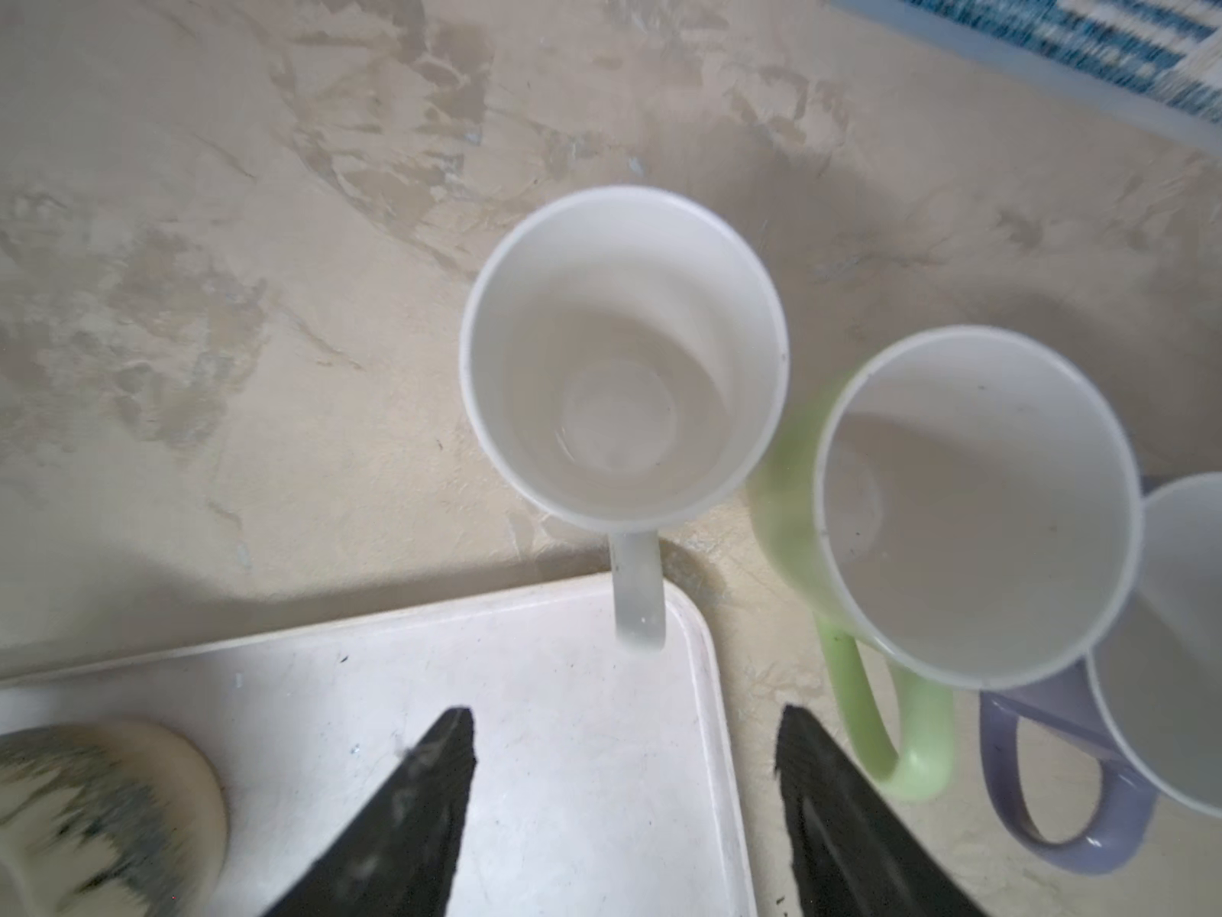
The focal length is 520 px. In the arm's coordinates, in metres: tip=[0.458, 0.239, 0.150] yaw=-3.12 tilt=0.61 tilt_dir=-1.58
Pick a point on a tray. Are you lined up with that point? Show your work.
Tray: pixel (602, 810)
Going straight down, the gripper lands at: (615, 626)
Offset right in the picture ≈ -0.005 m
Offset up in the picture ≈ -0.069 m
Picture right, in the arm's axes = (cos(yaw), sin(yaw)) = (cos(-3.12), sin(-3.12)) = (-1.000, -0.022)
Picture up, in the arm's axes = (-sin(yaw), cos(yaw)) = (0.022, -1.000)
Move = offset right * picture right + offset up * picture up = -0.005 * (-1.000, -0.022) + (-0.069) * (0.022, -1.000) = (0.003, 0.069) m
Goal = tip + move = (0.458, 0.239) + (0.003, 0.069) = (0.461, 0.308) m
Length of the move = sqrt(0.003^2 + 0.069^2) = 0.069 m
Lined up (within 0.02 m)? 0.069 >= 0.02, so no
